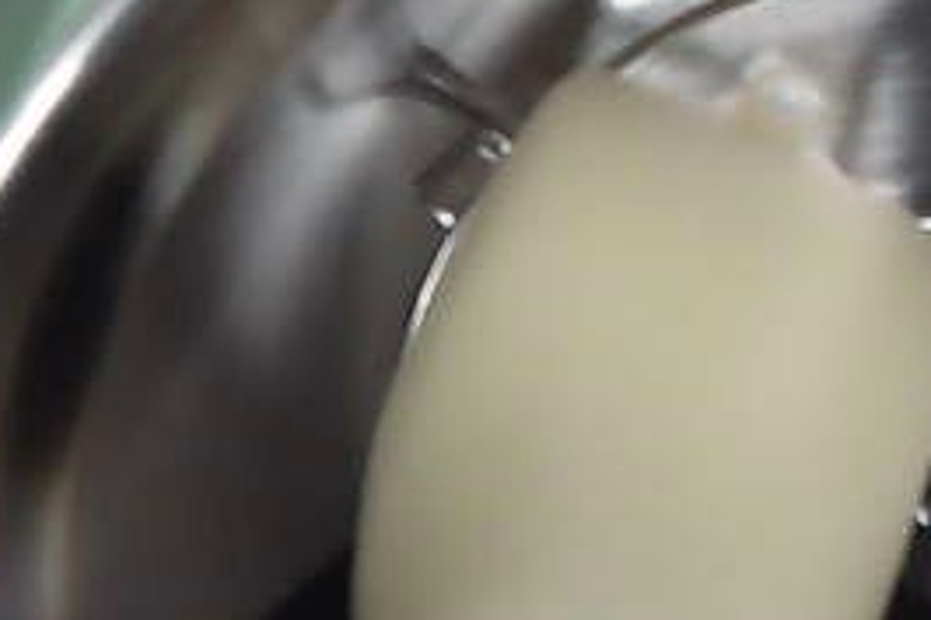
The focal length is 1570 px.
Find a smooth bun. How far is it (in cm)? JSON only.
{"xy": [645, 572], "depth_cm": 9.2}
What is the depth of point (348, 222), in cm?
14.3
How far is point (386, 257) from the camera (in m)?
0.149
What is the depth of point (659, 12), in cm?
15.2
